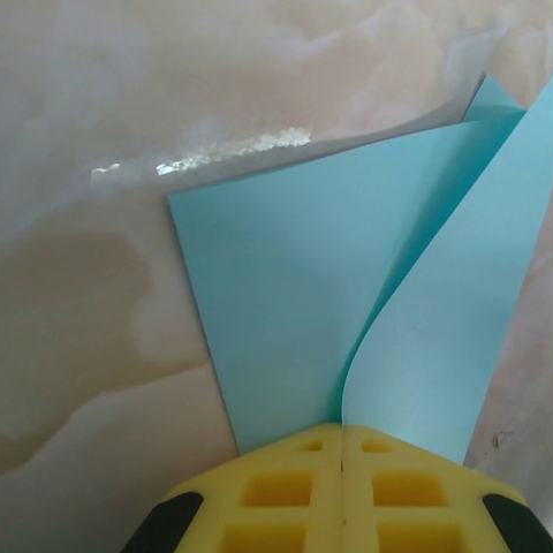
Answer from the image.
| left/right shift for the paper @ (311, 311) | 0.6 cm to the left |
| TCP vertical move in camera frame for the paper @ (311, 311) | up |
